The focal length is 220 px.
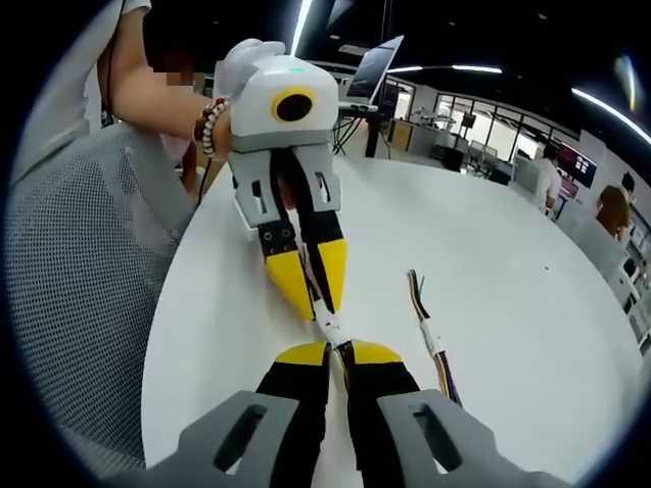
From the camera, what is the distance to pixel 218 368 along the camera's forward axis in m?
0.12

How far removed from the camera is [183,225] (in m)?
0.25

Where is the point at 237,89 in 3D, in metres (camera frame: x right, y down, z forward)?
(-0.061, -0.106, 0.111)

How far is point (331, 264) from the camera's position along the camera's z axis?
14.5 centimetres

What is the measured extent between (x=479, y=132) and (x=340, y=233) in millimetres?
6320

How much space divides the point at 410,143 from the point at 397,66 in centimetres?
260.8

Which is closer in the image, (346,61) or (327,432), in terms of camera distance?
(327,432)

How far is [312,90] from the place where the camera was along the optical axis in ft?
0.35

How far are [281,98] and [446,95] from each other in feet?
22.98

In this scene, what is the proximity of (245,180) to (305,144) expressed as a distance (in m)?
0.05

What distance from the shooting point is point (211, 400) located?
99 mm

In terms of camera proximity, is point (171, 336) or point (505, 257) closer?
point (171, 336)

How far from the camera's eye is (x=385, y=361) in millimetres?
82

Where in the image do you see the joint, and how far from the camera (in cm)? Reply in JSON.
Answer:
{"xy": [330, 331], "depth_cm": 13.1}

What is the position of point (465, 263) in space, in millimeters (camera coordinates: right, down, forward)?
(183, 26, 240)

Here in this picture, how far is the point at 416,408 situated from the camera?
0.05 metres

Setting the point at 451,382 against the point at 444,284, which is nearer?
the point at 451,382

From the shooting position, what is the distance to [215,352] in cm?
12.9
